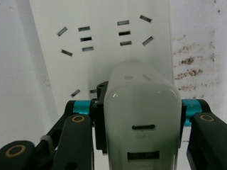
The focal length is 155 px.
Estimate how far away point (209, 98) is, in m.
0.139
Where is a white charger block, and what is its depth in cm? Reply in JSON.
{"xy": [140, 109], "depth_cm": 6.1}
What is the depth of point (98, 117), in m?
0.078
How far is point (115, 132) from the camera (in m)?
0.064
